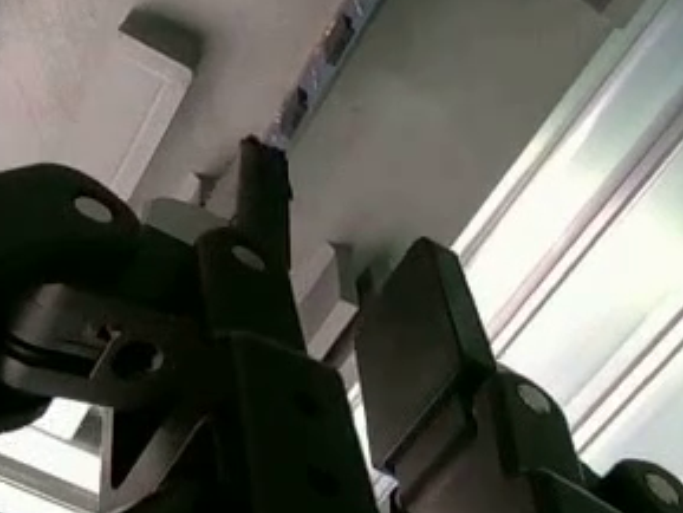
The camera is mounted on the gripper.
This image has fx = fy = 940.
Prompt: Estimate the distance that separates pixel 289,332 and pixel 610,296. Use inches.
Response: 6.0 inches

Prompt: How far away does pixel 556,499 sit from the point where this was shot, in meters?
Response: 0.098 meters

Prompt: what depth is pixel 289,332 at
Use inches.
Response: 4.2 inches

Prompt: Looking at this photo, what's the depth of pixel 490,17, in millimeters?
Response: 199 millimeters

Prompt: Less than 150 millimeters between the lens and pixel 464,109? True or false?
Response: False

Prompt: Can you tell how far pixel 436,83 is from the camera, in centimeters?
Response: 20.6 centimeters

